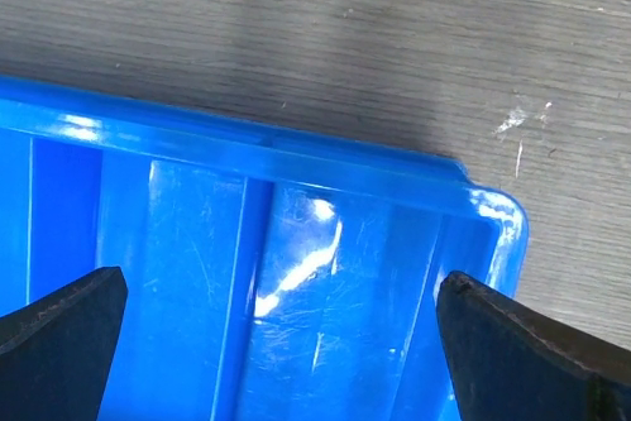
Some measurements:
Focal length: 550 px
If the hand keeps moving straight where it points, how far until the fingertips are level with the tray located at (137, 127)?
1.9in
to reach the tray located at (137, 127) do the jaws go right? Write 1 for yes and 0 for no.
0
